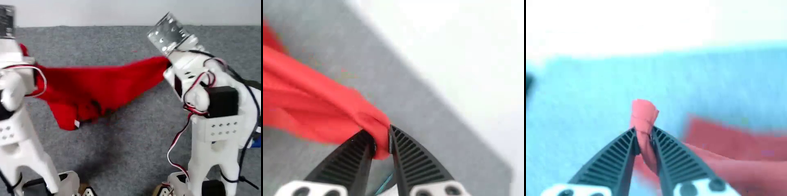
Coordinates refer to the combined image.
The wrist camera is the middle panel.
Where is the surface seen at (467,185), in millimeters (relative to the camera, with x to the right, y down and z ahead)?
(176, 222, 467)

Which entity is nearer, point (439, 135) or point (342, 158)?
point (342, 158)

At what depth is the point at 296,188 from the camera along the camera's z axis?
69mm

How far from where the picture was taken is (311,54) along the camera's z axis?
1.206ft

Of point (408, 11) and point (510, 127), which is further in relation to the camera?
point (510, 127)

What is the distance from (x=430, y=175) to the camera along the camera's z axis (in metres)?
0.086

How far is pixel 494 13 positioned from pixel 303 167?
45.3 centimetres

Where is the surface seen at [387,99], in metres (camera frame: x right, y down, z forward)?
(-0.023, 0.004, 0.428)

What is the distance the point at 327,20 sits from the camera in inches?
16.11

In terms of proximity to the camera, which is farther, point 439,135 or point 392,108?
point 439,135

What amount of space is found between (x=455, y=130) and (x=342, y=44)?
1.203 feet

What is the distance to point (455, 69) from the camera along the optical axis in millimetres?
482

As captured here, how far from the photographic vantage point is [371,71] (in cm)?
42.9

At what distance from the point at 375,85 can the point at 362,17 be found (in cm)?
18.2

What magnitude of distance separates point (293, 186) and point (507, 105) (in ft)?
1.777

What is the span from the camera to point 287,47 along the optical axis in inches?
13.70

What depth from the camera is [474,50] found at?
1.417 ft
